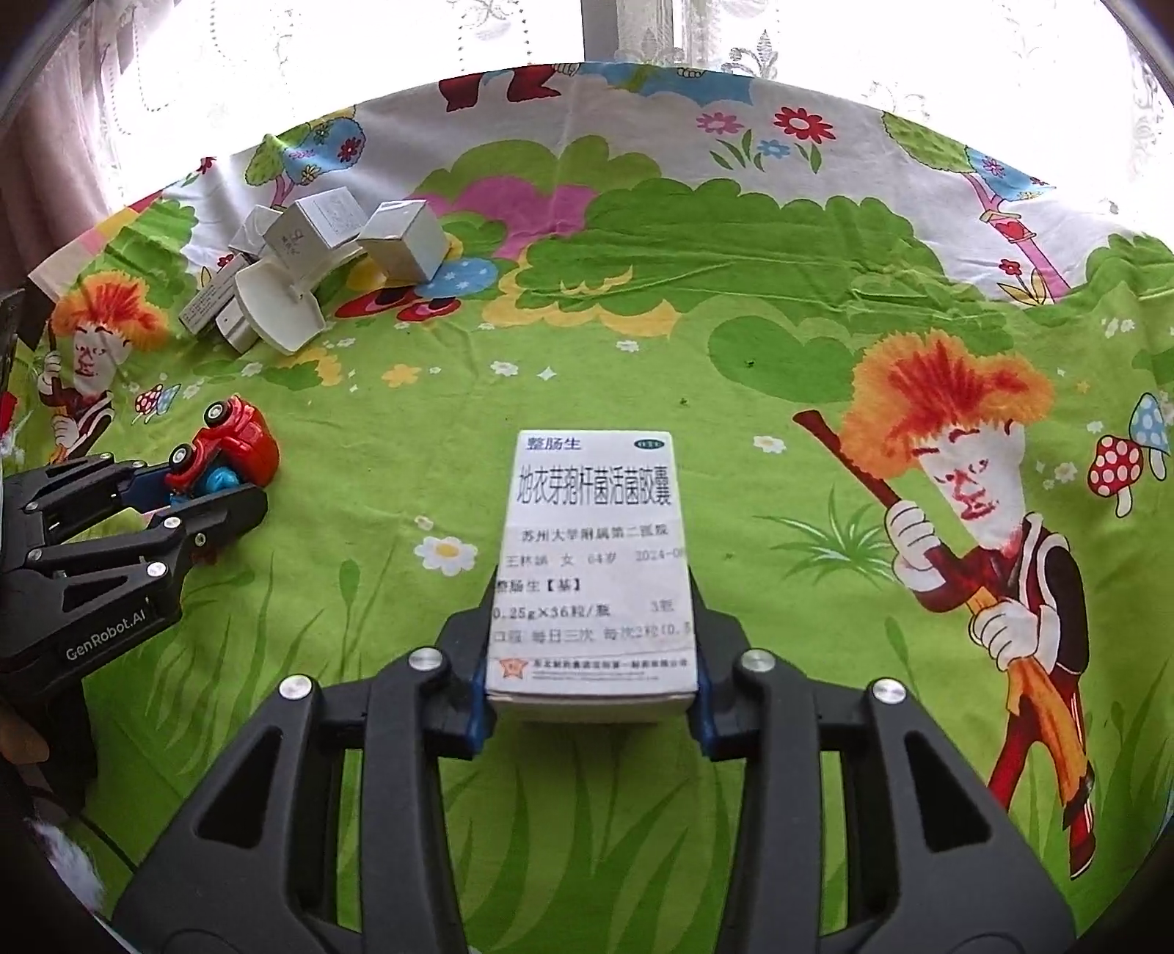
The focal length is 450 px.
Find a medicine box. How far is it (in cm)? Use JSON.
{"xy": [595, 566], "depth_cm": 9.1}
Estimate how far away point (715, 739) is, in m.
0.064
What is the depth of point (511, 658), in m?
0.078
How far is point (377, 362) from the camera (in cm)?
21.2
